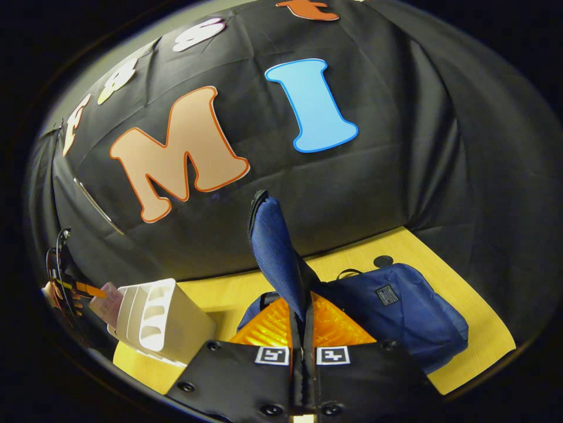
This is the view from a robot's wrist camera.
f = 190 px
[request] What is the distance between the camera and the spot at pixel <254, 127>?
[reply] approx. 38.8 centimeters
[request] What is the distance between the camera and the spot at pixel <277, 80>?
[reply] approx. 34.1 centimeters
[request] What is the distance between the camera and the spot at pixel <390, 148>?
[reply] approx. 42.0 centimeters
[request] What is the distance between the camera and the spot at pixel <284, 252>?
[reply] approx. 10.5 centimeters
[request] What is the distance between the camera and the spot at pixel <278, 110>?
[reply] approx. 37.4 centimeters
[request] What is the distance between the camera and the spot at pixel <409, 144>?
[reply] approx. 41.5 centimeters
